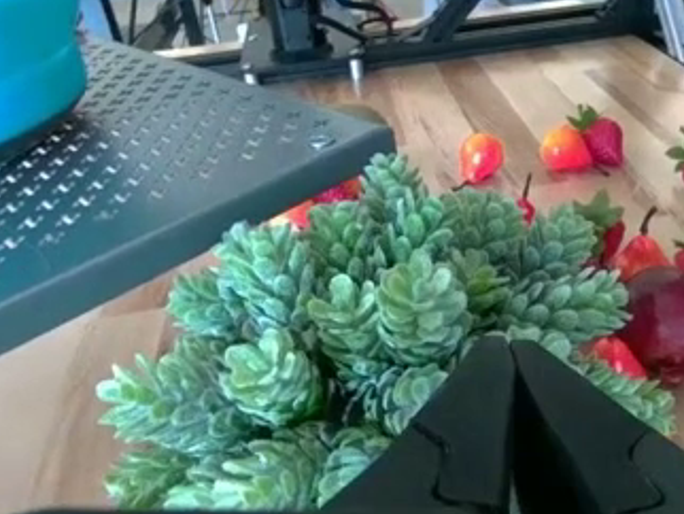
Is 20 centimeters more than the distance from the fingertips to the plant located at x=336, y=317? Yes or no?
Yes
